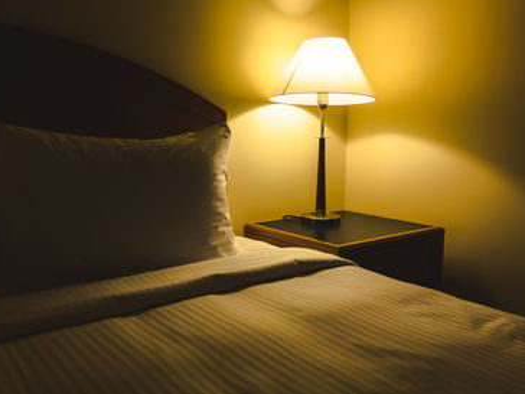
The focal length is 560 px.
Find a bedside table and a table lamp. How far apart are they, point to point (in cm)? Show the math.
Bedside table: at (365, 243), depth ~ 171.0 cm
Table lamp: at (323, 90), depth ~ 179.7 cm
Offset across the image ~ 49.9 cm
Depth offset = 179.7 - 171.0 = 8.7 cm
Distance = sqrt(offset across the image**2 + depth offset**2) = sqrt(49.9**2 + 8.7**2) = 50.7 cm
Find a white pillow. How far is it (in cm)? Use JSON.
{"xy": [101, 204], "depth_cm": 129.9}
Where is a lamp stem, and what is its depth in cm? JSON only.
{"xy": [320, 168], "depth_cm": 199.3}
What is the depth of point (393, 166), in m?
2.210
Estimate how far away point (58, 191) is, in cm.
127.6
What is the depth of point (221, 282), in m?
1.246
